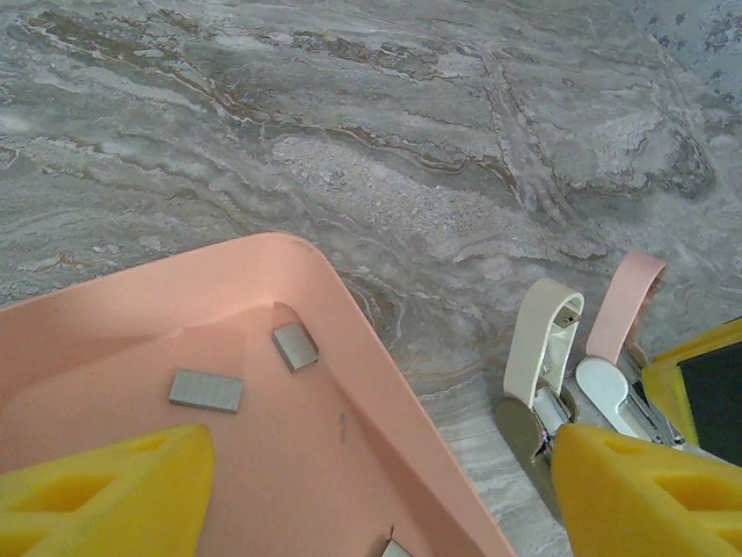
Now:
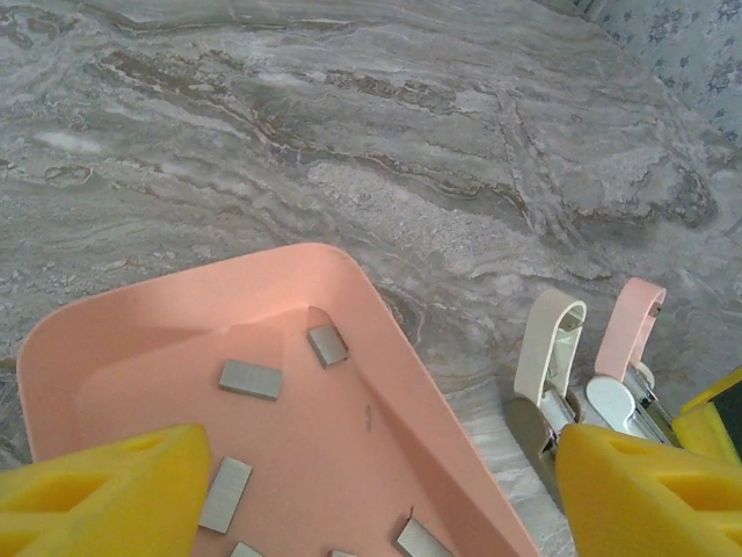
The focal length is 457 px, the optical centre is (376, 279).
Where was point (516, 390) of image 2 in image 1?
[506, 389]
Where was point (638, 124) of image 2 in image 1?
[632, 87]
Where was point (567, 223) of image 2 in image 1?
[559, 197]
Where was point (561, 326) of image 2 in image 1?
[557, 321]
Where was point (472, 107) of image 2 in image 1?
[455, 71]
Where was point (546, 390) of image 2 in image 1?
[539, 388]
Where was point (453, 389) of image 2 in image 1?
[438, 388]
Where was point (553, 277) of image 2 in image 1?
[545, 258]
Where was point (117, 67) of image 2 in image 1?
[48, 31]
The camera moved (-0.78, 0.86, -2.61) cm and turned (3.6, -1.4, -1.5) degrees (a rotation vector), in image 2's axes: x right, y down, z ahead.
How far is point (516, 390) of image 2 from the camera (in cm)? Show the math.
In image 1: (506, 389)
Lens distortion: small
With the camera's turn undone = (506, 389) rotated by (-3.6, 1.4, 1.5) degrees = (517, 424)
Parallax in y = 424 - 390 = 34 px
Pixels from centre = 424 - 279 = 145 px
Depth = (focal length · move down - pixels from centre · move ahead) / parallax = (457 · 0.86 - 145 · (-2.61)) / 34 = (393.02 - (-378.45)) / 34 = 771.47 / 34 = 22.7 cm
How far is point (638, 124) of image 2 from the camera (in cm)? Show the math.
In image 1: (632, 87)
Lens distortion: small
With the camera's turn undone = (632, 87) rotated by (-3.6, 1.4, 1.5) degrees = (645, 124)
Parallax in x = 645 - 638 = 7 px, too small to triangulate
Estimated depth ≈ 49.2 cm
